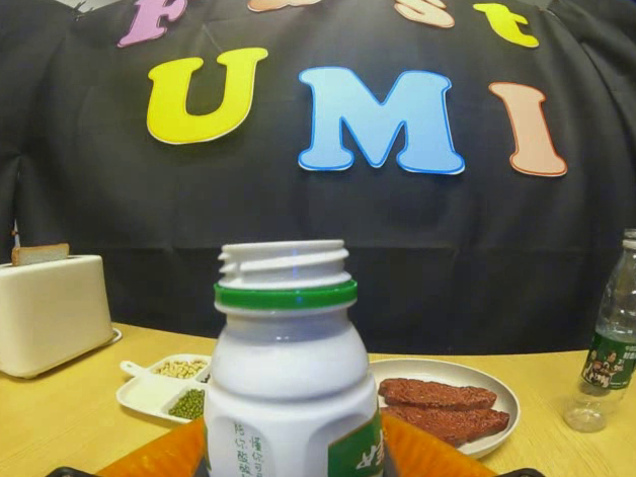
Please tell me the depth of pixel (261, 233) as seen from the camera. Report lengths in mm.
609
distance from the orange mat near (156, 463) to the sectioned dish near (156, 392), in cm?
23.7
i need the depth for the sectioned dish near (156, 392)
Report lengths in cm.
26.8
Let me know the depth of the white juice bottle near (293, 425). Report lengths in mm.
70
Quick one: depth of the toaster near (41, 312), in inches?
12.2
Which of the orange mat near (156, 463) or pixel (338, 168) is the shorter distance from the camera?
orange mat near (156, 463)
